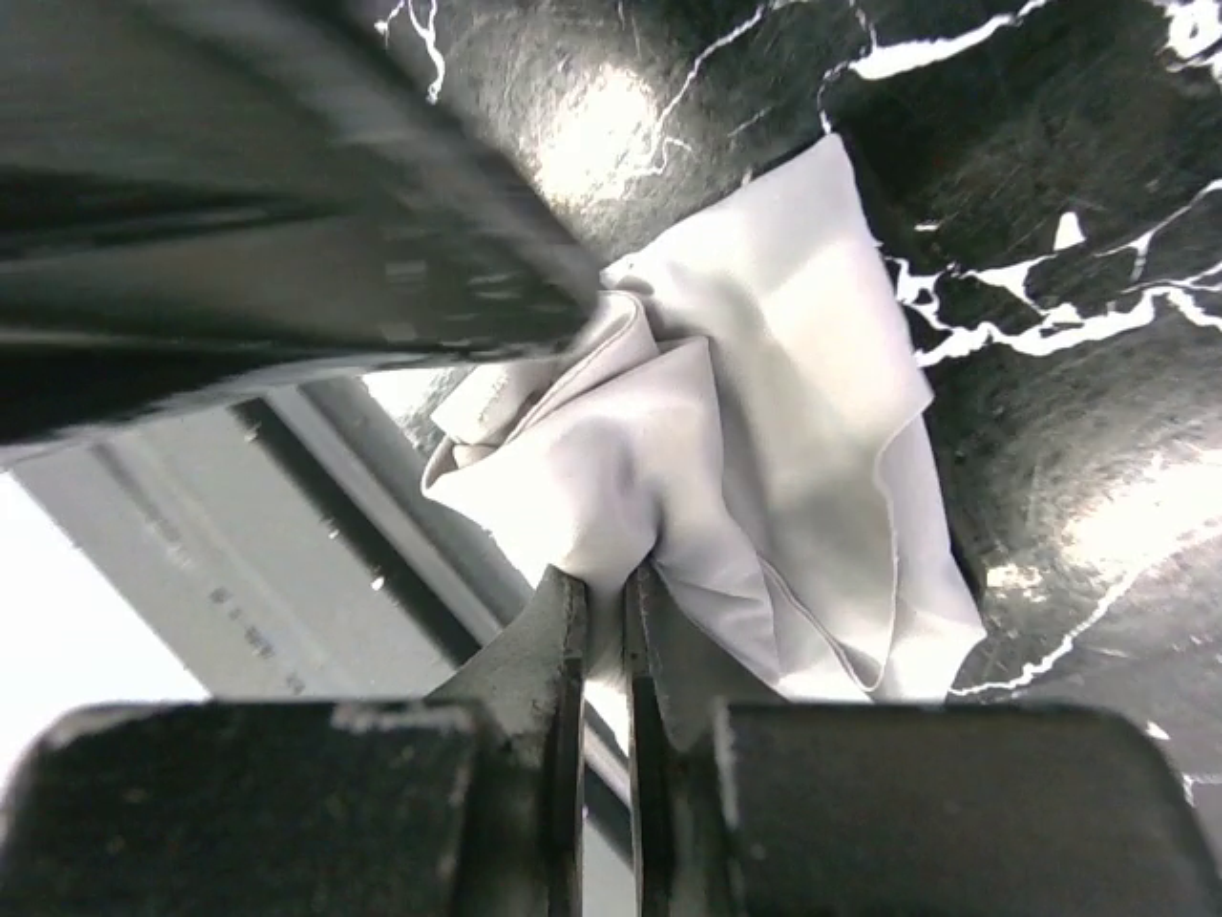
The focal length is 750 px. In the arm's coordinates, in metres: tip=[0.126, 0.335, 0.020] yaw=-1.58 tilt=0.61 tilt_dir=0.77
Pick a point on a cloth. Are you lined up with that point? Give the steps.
Cloth: at (728, 430)
Where the gripper would land if it went straight down: (630, 541)
Error right in the image ~ 0.022 m
Error up in the image ~ 0.031 m
Image right, in the arm's axes = (cos(yaw), sin(yaw)) = (cos(-1.58), sin(-1.58)) = (-0.009, -1.000)
Image up, in the arm's axes = (-sin(yaw), cos(yaw)) = (1.000, -0.009)
Move = error right * image right + error up * image up = 0.022 * (-0.009, -1.000) + 0.031 * (1.000, -0.009) = (0.031, -0.022) m
New position = tip + move = (0.126, 0.335) + (0.031, -0.022) = (0.157, 0.313) m
Distance to move = sqrt(0.031**2 + (-0.022)**2) = 0.038 m
Lined up (within 0.02 m)? 0.038 >= 0.02, so no
